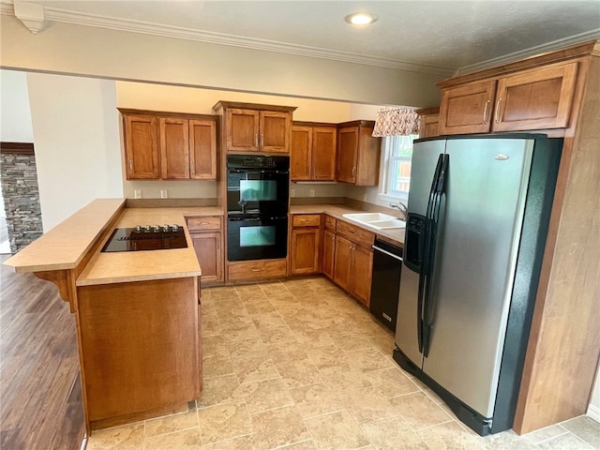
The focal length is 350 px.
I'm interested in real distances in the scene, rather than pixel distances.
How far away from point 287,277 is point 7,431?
3.03 m

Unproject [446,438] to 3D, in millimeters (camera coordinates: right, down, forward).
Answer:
(855, 1243, 2025)

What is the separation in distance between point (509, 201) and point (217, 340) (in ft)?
8.02

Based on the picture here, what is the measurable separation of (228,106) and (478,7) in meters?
2.62

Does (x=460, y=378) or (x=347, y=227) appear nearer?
(x=460, y=378)

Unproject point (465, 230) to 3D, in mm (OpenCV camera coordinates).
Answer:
(975, 30, 2047)

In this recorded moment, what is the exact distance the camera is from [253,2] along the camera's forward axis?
195cm

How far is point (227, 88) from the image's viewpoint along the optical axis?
8.77 feet

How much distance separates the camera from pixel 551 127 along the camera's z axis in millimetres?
1798

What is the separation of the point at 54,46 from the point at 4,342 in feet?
7.94

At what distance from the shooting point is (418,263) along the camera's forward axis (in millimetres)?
2396

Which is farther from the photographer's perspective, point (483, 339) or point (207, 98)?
point (207, 98)

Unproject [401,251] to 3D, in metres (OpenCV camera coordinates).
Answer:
(0.87, 0.23, 2.96)

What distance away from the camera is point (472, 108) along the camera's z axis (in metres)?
2.28

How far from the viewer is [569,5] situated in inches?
72.7

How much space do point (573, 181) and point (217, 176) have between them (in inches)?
139

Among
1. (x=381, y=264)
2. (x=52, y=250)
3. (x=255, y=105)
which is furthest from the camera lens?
(x=255, y=105)

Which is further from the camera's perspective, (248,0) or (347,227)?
(347,227)

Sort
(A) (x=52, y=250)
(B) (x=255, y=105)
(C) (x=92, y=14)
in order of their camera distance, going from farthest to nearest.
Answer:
1. (B) (x=255, y=105)
2. (C) (x=92, y=14)
3. (A) (x=52, y=250)

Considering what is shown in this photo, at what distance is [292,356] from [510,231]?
1843mm

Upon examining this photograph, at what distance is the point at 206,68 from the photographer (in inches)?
101

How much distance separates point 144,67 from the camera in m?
2.44

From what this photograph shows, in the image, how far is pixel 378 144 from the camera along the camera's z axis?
440 cm
